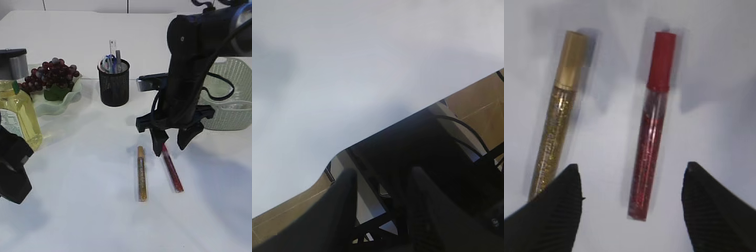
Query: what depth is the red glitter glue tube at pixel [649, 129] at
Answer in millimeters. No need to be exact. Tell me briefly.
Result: Estimated at 159 mm.
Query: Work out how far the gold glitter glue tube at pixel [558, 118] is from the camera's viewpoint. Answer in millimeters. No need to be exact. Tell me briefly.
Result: Approximately 160 mm.
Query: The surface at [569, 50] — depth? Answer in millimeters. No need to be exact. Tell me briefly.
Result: Around 146 mm.
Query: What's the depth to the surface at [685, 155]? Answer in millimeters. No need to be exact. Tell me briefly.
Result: 176 mm from the camera.
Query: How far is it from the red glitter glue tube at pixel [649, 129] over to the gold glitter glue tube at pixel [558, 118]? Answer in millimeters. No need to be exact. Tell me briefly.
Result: approx 57 mm
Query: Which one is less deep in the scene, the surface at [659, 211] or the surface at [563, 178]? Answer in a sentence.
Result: The surface at [563, 178] is in front.
